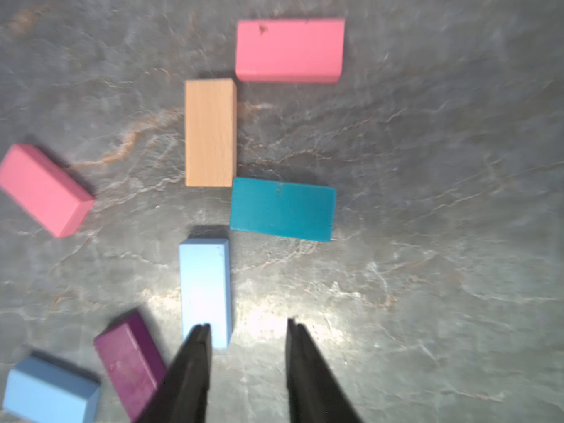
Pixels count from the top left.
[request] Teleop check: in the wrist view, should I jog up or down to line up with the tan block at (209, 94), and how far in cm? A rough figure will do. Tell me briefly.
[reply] Should be 6 centimeters up.
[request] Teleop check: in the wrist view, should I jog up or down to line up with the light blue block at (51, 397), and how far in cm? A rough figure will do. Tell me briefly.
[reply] Should be 12 centimeters down.
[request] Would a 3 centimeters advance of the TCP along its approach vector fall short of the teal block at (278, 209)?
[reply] yes
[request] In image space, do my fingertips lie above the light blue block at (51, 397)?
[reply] Yes.
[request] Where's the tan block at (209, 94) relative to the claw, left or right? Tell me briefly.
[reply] Going by the photo, left.
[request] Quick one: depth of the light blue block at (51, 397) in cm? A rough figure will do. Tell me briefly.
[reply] Depth: 19 centimeters.
